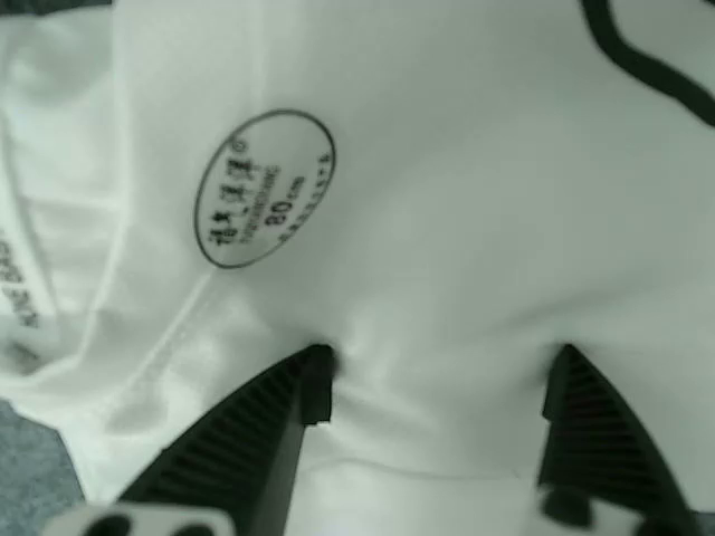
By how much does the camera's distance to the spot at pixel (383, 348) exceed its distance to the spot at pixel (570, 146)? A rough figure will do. 1 inch
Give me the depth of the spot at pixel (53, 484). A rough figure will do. 5 inches
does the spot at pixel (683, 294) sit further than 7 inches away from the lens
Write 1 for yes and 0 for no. 0
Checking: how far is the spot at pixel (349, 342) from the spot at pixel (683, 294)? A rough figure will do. 3 inches
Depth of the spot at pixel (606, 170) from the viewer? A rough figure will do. 4 inches
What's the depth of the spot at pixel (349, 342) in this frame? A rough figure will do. 5 inches
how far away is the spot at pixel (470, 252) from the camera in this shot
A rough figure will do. 4 inches
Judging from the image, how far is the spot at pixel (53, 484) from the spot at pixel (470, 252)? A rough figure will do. 5 inches
